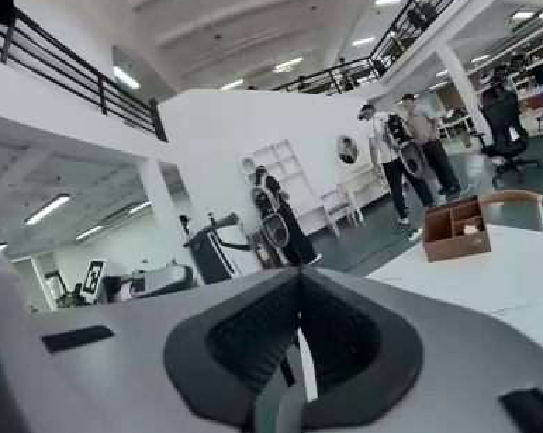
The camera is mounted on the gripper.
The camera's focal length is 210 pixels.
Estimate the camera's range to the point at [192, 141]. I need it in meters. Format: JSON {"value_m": 3.65}
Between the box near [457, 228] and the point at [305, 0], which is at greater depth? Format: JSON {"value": "point at [305, 0]"}
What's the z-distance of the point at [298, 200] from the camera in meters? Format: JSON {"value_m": 3.67}
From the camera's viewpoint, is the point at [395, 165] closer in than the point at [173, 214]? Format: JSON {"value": true}
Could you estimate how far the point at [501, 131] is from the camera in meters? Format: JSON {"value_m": 1.36}
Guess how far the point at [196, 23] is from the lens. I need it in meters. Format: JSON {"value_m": 4.21}
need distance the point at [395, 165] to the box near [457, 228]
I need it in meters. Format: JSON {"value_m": 2.08}
